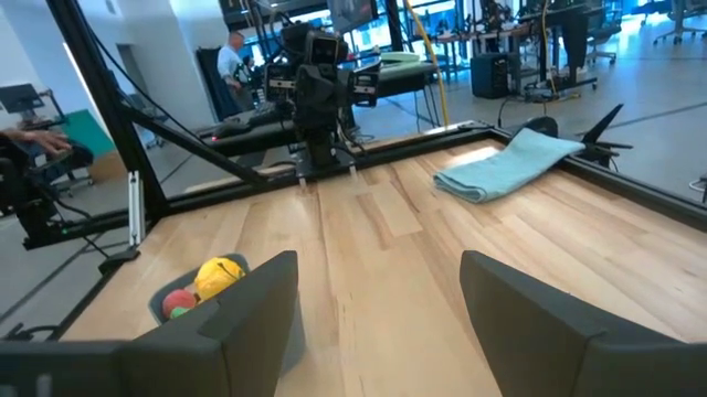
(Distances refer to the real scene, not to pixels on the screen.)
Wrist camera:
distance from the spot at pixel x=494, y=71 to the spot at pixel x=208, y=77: 4.2 m
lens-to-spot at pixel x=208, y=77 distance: 5.4 m
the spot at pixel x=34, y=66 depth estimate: 4.4 m
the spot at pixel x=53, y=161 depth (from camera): 0.7 m
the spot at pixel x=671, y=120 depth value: 3.0 m
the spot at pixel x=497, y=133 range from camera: 0.8 m
